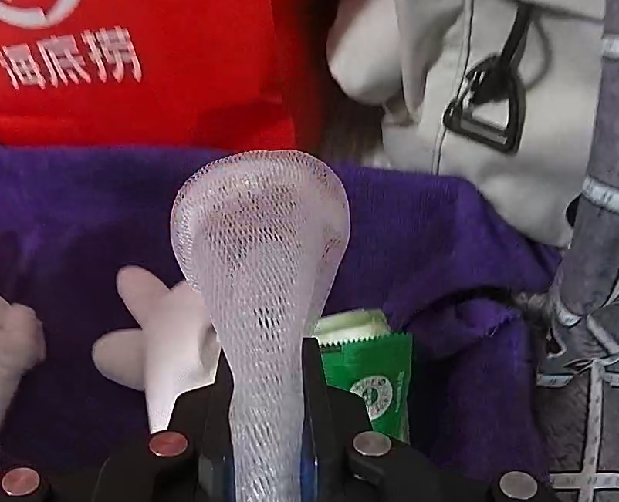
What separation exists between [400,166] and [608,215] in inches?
4.62

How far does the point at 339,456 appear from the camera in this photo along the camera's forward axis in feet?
0.25

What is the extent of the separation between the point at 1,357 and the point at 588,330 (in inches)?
9.68

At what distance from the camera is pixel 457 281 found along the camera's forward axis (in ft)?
0.58

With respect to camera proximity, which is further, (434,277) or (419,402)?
(434,277)

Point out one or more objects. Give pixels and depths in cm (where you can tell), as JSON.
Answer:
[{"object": "white glove", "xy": [156, 337], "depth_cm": 15.7}, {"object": "white mesh sleeve", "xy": [259, 263]}]

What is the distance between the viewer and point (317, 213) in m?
0.12

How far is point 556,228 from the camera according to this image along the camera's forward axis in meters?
0.20

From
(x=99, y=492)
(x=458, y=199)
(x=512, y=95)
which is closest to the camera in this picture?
(x=99, y=492)

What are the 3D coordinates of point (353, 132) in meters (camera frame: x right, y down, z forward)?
(0.026, -0.067, 0.264)

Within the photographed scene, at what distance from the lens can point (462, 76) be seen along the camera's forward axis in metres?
0.18

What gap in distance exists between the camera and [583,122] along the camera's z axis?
0.16 metres

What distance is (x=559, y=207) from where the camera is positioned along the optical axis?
0.19 metres

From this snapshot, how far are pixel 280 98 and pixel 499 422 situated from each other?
16.2cm

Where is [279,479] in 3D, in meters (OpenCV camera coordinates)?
(-0.005, 0.045, 0.086)

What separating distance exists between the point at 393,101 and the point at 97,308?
17.6 cm

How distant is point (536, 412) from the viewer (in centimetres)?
15.5
